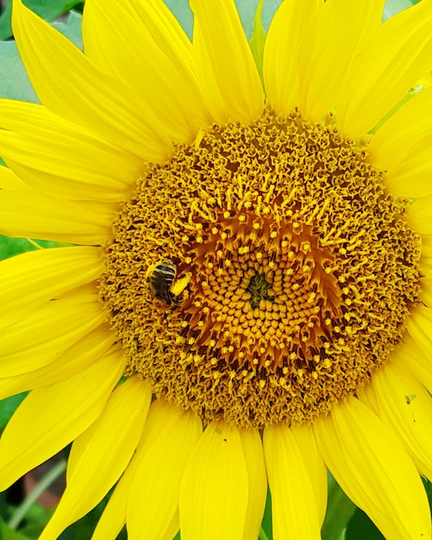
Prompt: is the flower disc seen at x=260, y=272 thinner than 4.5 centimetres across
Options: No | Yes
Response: No

